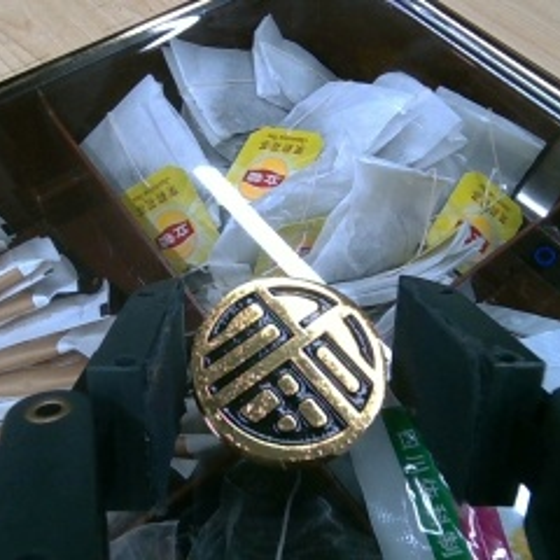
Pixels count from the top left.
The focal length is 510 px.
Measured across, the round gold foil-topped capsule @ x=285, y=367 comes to 2.8 cm.
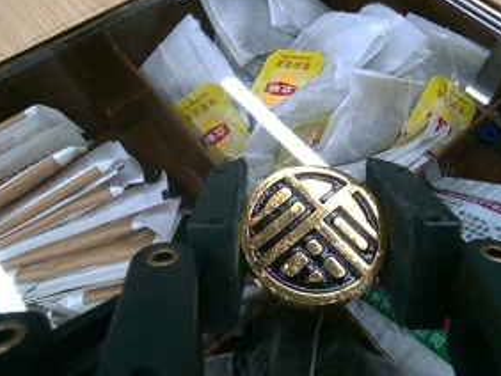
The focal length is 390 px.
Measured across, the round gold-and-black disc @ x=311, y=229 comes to 2.8 cm.
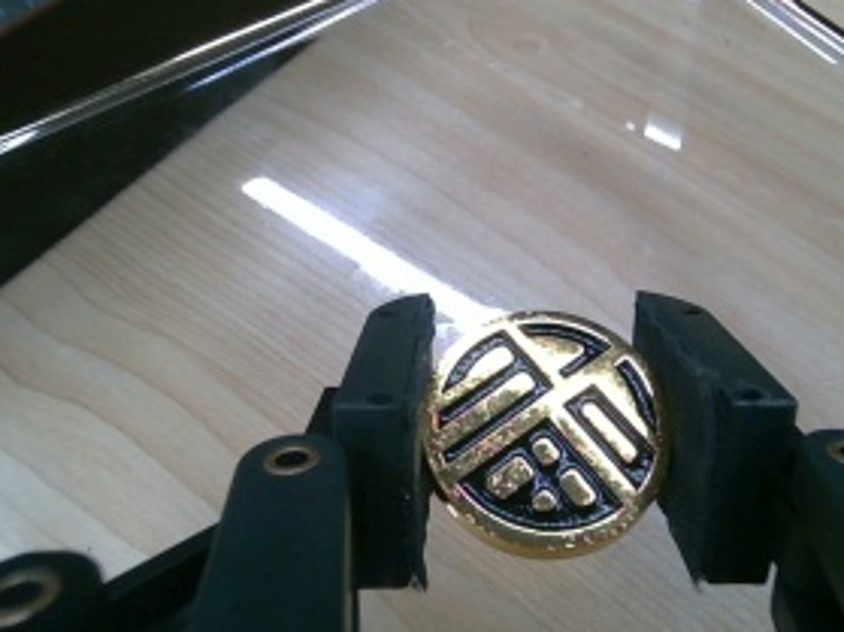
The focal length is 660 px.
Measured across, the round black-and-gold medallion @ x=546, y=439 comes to 2.8 cm.
